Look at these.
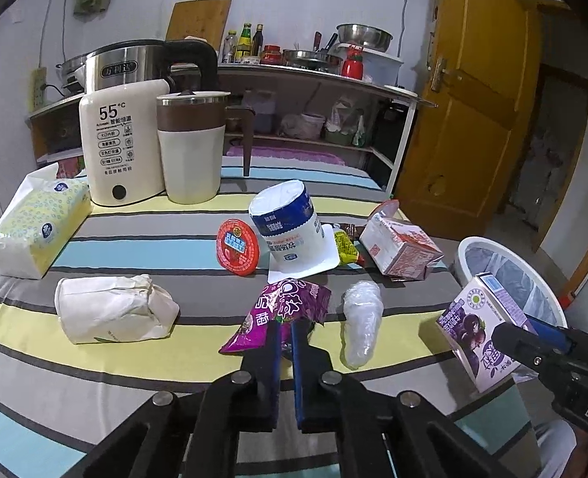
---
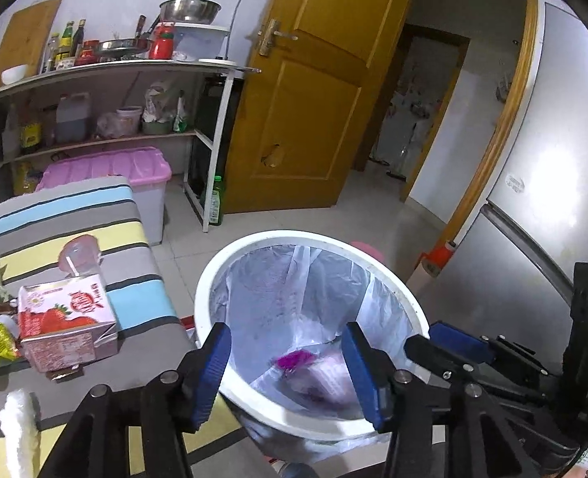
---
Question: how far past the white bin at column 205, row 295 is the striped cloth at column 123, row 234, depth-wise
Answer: 3.5 centimeters

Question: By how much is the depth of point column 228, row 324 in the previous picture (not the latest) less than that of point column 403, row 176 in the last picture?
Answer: 316.0 centimeters

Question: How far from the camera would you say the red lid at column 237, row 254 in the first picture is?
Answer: 20.4 centimeters

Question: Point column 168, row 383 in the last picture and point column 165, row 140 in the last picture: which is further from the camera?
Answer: point column 165, row 140 in the last picture

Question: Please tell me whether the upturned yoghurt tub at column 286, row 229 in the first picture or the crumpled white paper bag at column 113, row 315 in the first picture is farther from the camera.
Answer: the upturned yoghurt tub

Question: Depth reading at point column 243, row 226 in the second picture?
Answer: 123.5 centimeters

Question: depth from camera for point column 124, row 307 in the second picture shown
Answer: 16.8 centimeters

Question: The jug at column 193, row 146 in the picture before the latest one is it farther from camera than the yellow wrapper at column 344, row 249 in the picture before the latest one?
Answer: yep

